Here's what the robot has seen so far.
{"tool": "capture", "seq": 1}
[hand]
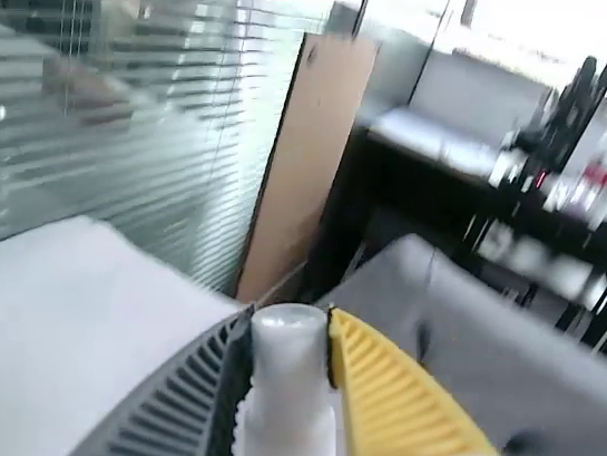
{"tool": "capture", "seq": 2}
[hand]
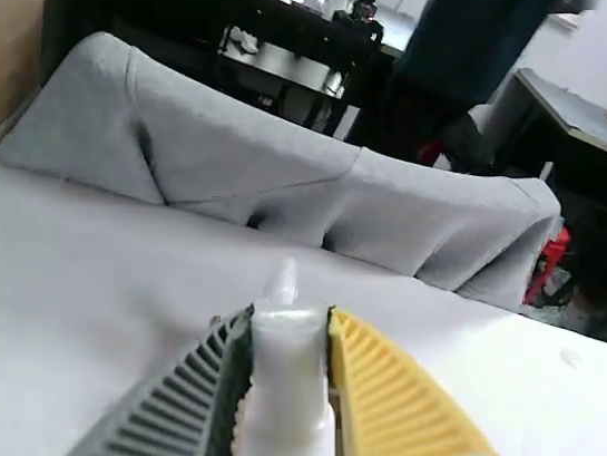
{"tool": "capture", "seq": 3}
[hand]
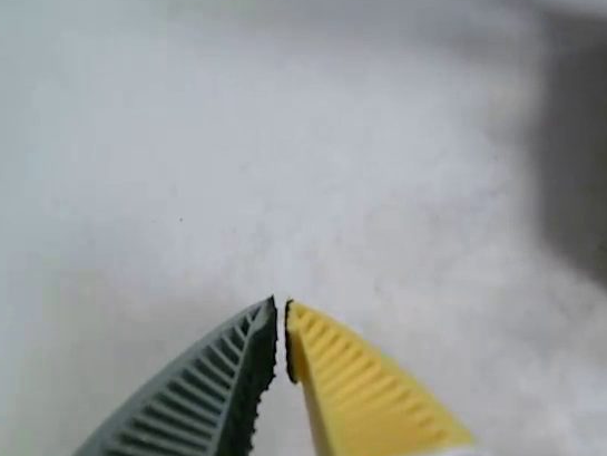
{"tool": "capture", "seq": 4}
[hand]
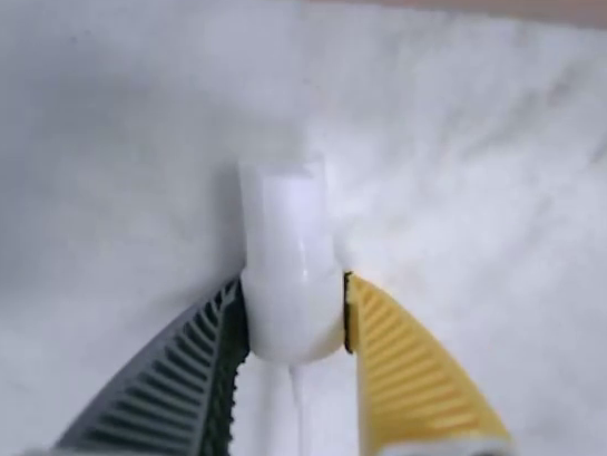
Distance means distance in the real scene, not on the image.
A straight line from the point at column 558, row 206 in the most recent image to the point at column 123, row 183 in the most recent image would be 11 cm long.
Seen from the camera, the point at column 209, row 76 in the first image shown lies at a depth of 75 cm.
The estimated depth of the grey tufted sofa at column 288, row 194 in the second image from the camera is 48 cm.
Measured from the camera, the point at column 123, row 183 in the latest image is 12 cm away.
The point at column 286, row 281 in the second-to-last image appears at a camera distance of 20 cm.
